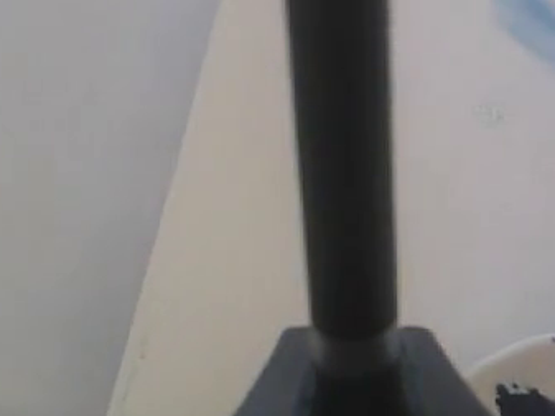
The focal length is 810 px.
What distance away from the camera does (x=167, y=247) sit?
0.59m

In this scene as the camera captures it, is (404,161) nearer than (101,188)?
Yes

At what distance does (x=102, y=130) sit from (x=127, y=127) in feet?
0.06

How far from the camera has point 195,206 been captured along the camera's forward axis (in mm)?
550

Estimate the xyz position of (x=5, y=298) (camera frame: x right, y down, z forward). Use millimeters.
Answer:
(-208, 69, 650)

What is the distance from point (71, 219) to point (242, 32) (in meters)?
0.22

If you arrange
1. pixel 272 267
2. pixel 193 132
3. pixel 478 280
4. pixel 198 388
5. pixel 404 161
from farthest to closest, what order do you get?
pixel 193 132
pixel 198 388
pixel 272 267
pixel 404 161
pixel 478 280

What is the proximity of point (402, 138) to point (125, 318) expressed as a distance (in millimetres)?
411

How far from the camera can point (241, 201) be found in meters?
0.49

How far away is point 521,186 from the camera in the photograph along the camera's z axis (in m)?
0.28

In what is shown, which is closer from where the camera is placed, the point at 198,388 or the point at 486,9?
the point at 486,9

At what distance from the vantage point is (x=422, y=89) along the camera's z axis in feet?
1.12

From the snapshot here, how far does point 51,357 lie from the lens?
68.6cm

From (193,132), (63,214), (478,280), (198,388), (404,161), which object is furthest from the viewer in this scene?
(63,214)

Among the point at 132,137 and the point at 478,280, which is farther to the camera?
the point at 132,137

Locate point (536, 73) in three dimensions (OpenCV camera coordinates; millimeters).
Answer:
(92, -48, 282)

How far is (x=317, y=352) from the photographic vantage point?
3.93 inches

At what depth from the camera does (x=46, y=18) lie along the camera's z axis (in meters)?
0.58

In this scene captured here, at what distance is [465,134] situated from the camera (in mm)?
312

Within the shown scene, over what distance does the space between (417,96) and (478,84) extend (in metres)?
0.04

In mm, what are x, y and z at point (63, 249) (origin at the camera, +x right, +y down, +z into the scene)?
(-166, 32, 652)

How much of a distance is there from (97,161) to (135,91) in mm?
62

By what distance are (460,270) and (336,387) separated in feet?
0.71
